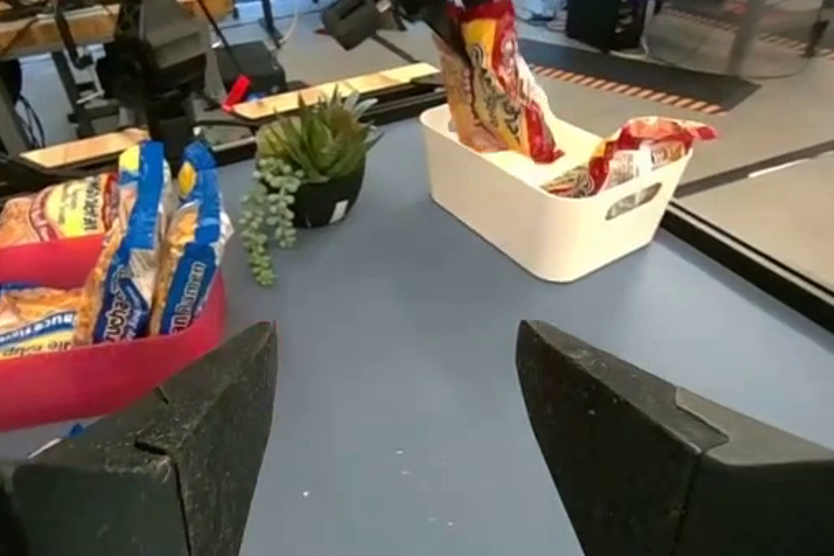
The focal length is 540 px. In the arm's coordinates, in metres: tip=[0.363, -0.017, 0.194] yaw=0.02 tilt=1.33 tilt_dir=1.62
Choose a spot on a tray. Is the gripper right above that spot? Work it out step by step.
Tray: pixel (58, 380)
Spot straight below the gripper: below the image
Error right in the image ≈ -0.208 m
Error up in the image ≈ 0.142 m
Image right, in the arm's axes = (cos(yaw), sin(yaw)) = (cos(0.02), sin(0.02)) = (1.000, 0.020)
Image up, in the arm's axes = (-sin(yaw), cos(yaw)) = (-0.020, 1.000)
Move = error right × image right + error up × image up = -0.208 × (1.000, 0.020) + 0.142 × (-0.020, 1.000) = (-0.211, 0.138) m
New position = tip + move = (0.363, -0.017) + (-0.211, 0.138) = (0.152, 0.121) m
Distance to move = √((-0.211)² + 0.138²) = 0.252 m
Lined up (within 0.02 m)? 0.252 ≥ 0.02, so no
